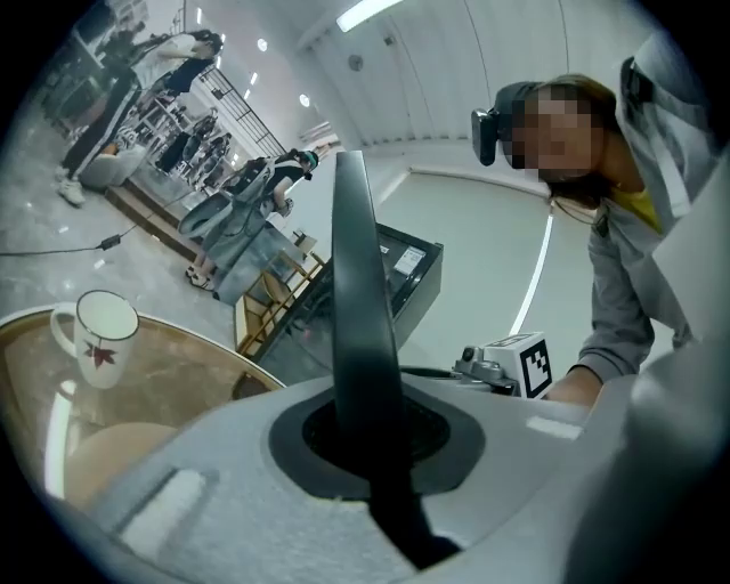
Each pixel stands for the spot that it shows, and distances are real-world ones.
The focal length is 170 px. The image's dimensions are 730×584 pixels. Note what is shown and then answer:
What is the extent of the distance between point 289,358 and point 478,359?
613 millimetres

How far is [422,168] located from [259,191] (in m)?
1.874

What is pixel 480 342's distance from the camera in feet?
3.107

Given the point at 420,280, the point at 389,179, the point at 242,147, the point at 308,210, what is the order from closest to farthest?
the point at 420,280
the point at 389,179
the point at 308,210
the point at 242,147

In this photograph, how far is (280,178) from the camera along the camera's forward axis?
1.094 m

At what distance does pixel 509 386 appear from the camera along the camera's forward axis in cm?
10.8

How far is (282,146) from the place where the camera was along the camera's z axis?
454.5 cm

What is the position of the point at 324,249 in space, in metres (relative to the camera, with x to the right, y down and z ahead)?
(-0.429, -0.408, 1.663)

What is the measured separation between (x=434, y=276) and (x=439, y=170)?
184.2 cm

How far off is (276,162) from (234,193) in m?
0.387

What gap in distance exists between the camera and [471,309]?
1.066 metres

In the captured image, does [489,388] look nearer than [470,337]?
Yes

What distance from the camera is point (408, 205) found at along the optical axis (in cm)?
174.0

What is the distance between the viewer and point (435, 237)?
1.432 metres

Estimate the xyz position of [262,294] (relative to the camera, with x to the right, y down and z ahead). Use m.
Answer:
(-0.936, 0.042, 1.405)

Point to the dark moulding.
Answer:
[354, 285]

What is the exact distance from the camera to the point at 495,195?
1348 mm

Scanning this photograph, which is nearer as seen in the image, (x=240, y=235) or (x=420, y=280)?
(x=420, y=280)
